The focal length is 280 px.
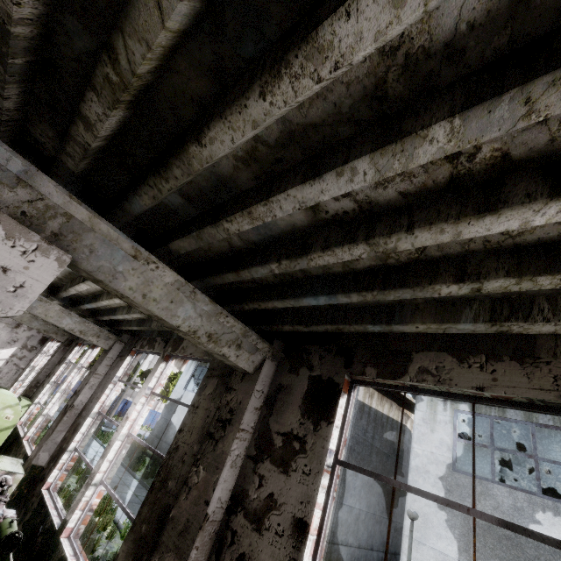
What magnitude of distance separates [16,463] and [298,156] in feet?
22.7

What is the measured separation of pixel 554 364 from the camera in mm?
2078

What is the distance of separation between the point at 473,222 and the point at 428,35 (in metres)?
0.84

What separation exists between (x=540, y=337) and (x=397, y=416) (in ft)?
54.7

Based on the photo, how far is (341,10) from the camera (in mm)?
950

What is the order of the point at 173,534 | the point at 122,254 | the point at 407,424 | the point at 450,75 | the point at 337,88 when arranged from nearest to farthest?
the point at 450,75, the point at 337,88, the point at 122,254, the point at 173,534, the point at 407,424

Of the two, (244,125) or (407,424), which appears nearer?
(244,125)

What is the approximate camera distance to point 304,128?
1.50 m

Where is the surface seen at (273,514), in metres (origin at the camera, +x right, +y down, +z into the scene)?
(-0.07, 2.22, 2.66)

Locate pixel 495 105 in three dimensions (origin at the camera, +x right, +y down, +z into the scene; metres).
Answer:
(0.78, -0.63, 1.01)

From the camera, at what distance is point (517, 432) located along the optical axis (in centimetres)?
1527

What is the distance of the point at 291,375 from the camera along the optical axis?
3541 millimetres

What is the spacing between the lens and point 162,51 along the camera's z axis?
1.34m

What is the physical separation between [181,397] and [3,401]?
49.8ft

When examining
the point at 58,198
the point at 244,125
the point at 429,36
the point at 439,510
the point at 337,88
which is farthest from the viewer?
the point at 439,510

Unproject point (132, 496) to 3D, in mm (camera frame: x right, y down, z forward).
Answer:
(-5949, 8702, 11297)

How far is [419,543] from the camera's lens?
30.0ft

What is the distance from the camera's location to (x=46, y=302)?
6.73 m

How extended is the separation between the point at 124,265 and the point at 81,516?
4.89 m

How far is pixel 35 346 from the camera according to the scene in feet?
51.4

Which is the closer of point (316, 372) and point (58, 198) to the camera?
point (58, 198)

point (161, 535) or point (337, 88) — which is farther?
point (161, 535)

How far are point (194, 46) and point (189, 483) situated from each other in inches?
155
